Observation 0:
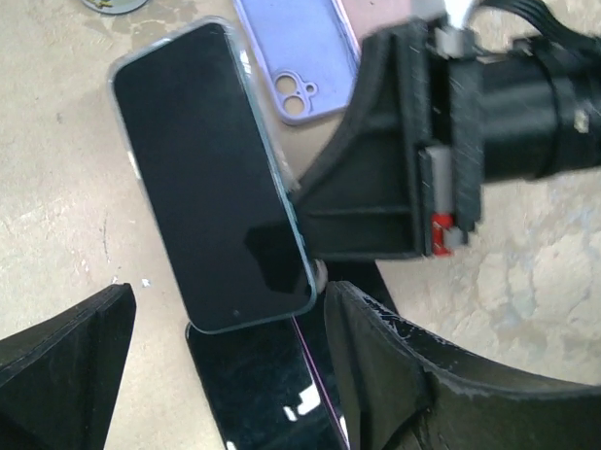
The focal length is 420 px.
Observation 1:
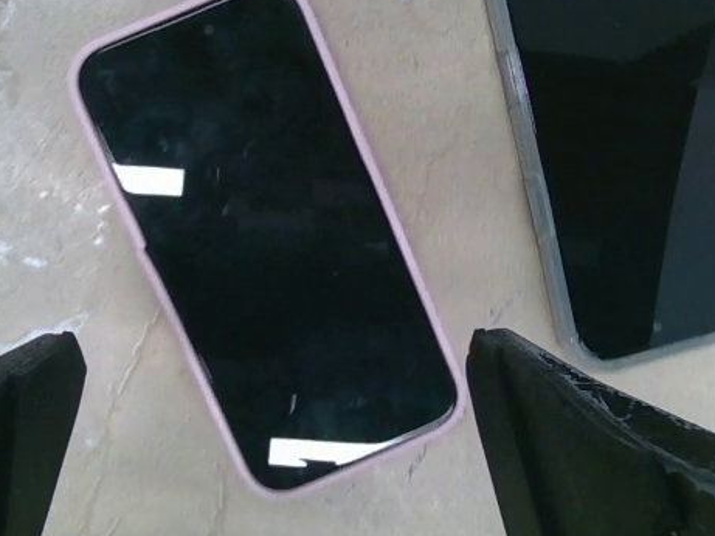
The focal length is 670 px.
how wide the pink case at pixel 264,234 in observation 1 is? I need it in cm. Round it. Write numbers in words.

Seven centimetres

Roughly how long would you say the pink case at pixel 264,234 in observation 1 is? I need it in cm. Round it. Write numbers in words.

Fifteen centimetres

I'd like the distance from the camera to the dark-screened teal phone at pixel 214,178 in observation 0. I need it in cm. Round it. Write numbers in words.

Twenty-one centimetres

